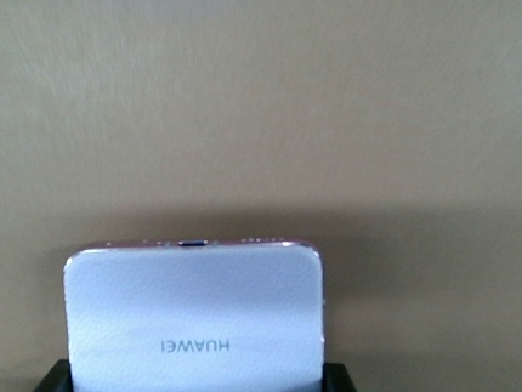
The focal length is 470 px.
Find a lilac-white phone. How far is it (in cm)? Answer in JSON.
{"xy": [197, 341], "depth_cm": 12.8}
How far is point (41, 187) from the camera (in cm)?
14.5
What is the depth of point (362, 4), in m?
0.145
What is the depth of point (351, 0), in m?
0.145
